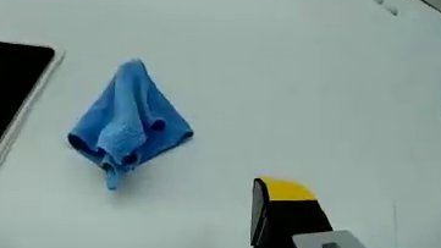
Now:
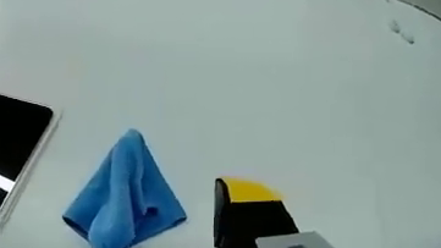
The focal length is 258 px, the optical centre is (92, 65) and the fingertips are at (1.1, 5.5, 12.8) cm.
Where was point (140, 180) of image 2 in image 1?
[145, 99]
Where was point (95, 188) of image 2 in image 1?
[101, 108]
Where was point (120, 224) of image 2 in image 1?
[130, 127]
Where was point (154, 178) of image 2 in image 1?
[158, 100]
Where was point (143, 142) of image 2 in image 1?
[145, 69]
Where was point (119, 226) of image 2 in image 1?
[130, 129]
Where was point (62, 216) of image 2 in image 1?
[68, 136]
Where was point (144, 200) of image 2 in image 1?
[151, 115]
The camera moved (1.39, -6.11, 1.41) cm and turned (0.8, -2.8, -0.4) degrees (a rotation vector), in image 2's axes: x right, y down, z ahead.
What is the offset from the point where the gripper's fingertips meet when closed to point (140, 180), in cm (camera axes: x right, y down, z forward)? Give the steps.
In image 1: (145, 99)
Lens distortion: too large to triangulate
Depth by eye: about 18.5 cm
Right of the camera: about 3.8 cm
Down from the camera: about 9.0 cm
Offset = (right, down, depth) - fingertips = (3.8, 9.0, 18.5) - (1.1, 5.5, 12.8) = (2.7, 3.5, 5.7) cm
Is that point where the fingertips would close? no
